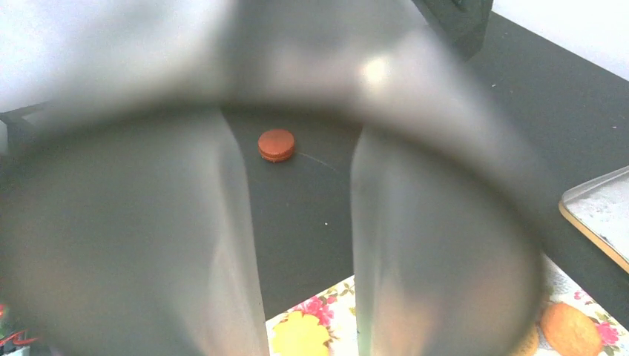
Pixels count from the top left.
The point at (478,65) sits 509 millimetres from the camera.
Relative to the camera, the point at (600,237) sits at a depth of 303 millimetres.
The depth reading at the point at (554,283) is 280 millimetres.
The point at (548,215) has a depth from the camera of 330 millimetres.
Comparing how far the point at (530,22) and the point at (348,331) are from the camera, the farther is the point at (530,22).
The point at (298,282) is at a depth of 290 millimetres.
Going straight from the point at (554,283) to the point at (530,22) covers 544 millimetres.
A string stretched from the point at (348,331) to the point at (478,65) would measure 459 millimetres.
